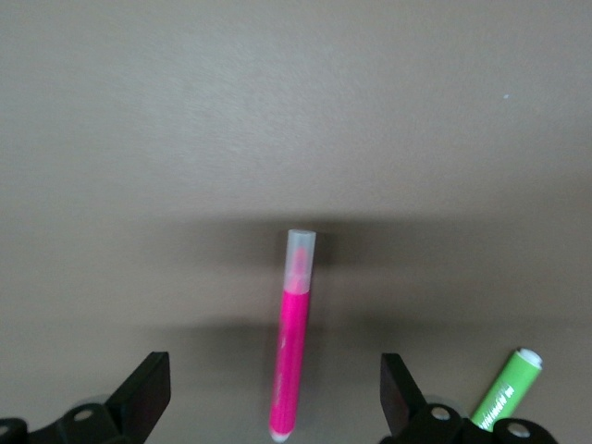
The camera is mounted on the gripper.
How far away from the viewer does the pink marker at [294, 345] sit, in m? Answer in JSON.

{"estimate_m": 0.211}

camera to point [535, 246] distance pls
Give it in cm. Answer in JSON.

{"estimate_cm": 21.9}

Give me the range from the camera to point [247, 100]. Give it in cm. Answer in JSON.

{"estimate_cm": 20.1}

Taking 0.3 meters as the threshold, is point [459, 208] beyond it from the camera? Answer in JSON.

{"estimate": false}

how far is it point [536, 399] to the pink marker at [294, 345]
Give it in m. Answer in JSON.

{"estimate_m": 0.168}

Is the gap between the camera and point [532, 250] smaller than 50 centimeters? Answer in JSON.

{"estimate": true}

